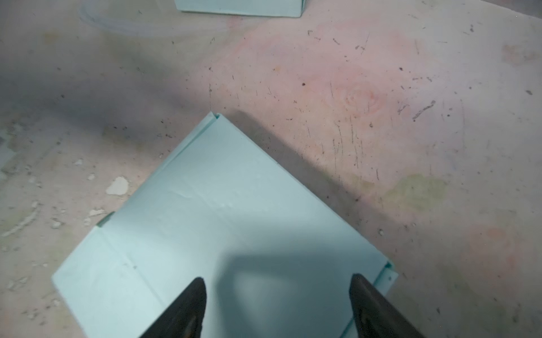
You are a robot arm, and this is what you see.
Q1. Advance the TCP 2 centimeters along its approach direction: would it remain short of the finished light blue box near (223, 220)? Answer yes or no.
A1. yes

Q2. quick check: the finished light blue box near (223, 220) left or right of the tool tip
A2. left

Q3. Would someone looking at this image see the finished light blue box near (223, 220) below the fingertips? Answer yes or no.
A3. no

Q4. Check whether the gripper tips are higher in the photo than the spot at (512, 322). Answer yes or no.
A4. yes

